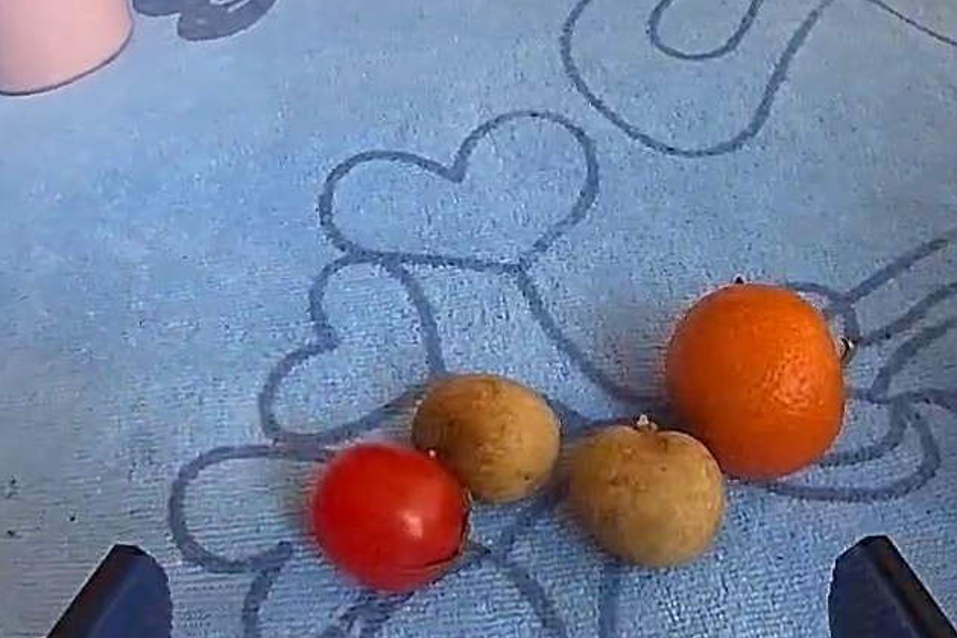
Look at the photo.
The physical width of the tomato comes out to 0.029 m.
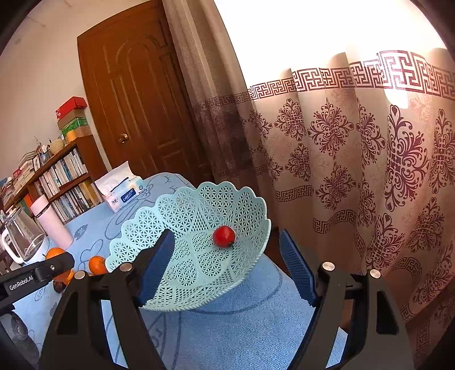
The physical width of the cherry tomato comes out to 0.031 m.
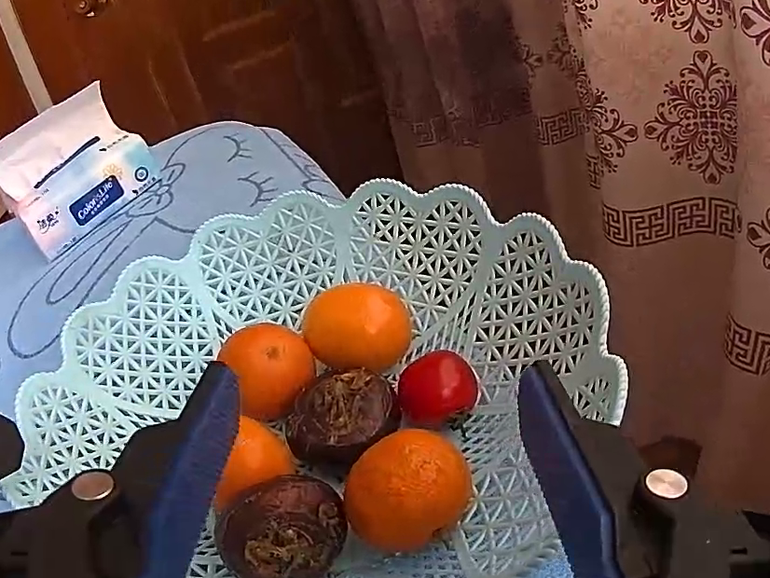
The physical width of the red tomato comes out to 0.029 m.
